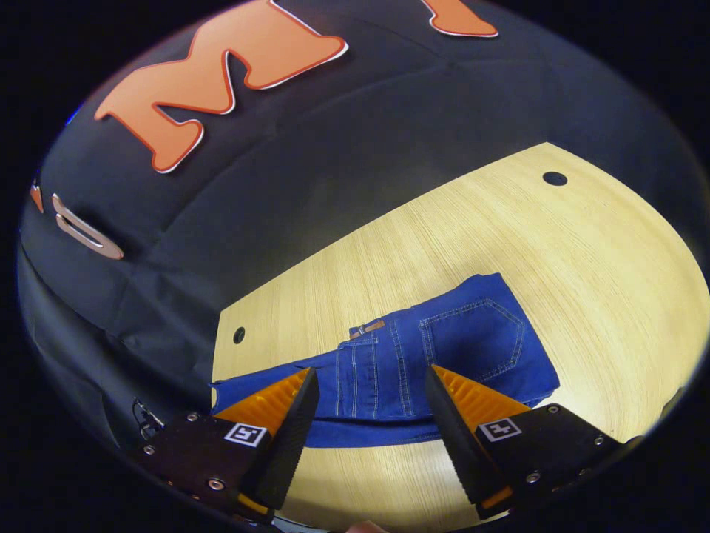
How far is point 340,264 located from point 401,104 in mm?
379

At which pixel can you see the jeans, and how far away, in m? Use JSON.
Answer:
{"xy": [435, 355], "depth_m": 0.254}

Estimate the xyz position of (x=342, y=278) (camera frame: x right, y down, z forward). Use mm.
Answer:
(-26, 28, 480)

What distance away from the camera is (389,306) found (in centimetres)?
37.6

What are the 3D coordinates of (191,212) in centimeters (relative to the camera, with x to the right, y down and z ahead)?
(-31.3, -12.0, 36.3)

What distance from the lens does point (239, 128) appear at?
0.861 feet

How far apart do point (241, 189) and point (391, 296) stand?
33.7 cm

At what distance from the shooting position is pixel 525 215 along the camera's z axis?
0.332m

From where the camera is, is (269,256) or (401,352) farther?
(269,256)

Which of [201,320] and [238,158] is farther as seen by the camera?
[201,320]

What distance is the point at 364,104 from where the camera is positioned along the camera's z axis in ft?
0.921

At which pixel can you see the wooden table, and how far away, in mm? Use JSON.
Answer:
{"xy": [481, 229], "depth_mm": 369}

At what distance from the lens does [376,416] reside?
238 mm

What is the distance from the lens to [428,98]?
284mm

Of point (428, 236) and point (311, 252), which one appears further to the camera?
point (311, 252)

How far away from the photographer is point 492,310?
25.7 cm

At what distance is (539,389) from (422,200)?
0.469m

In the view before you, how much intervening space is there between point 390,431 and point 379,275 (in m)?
0.300

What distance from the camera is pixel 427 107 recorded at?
0.985ft
